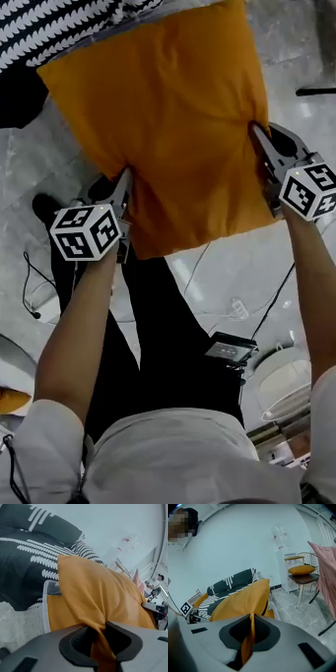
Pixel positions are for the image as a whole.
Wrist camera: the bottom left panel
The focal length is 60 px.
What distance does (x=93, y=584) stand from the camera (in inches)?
4.61

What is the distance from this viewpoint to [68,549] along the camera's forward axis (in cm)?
64.3

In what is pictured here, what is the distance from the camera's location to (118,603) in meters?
0.114

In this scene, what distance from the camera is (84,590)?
0.107 metres

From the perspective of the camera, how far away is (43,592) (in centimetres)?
32.2

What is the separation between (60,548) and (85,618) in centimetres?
66.2

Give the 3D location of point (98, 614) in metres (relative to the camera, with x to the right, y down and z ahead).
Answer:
(0.023, 0.045, 0.092)

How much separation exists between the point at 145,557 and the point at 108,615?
3.219 m

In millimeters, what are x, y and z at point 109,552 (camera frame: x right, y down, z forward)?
(450, -690, 988)

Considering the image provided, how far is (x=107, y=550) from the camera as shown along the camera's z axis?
39.93 inches

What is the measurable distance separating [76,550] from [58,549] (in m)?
0.263

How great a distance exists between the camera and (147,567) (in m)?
2.159

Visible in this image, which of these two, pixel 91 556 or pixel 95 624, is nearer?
pixel 95 624

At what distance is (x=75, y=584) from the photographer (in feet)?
0.365

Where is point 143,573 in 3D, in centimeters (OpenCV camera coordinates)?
(350.5, -98.8, 250.6)

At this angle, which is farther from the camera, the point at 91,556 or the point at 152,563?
the point at 152,563

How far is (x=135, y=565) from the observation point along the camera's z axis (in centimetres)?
187.3

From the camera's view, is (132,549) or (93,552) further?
(132,549)

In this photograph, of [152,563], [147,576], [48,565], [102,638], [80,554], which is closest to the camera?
[102,638]

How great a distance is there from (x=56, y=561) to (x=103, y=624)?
1.394ft

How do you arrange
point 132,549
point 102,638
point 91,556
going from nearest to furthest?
point 102,638
point 91,556
point 132,549

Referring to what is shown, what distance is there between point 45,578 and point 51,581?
0.134 ft

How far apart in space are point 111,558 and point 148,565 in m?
3.418
